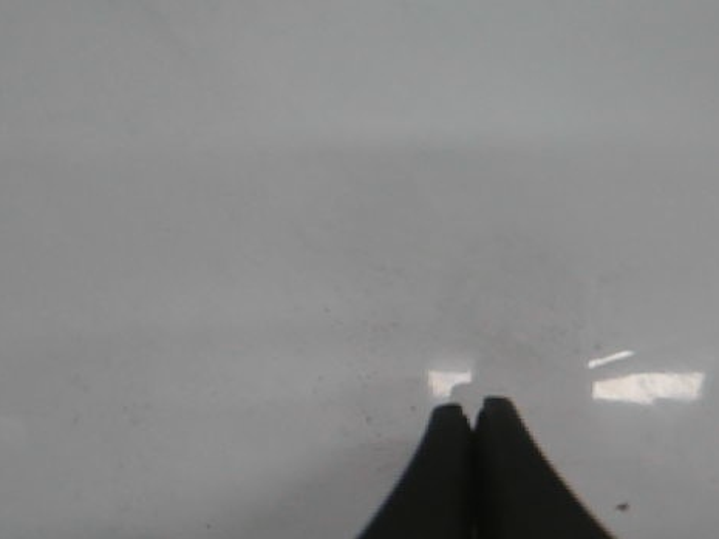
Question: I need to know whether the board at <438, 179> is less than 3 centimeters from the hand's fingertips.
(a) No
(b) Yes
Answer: a

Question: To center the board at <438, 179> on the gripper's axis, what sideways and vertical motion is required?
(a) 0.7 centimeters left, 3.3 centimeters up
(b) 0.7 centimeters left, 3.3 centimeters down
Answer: a

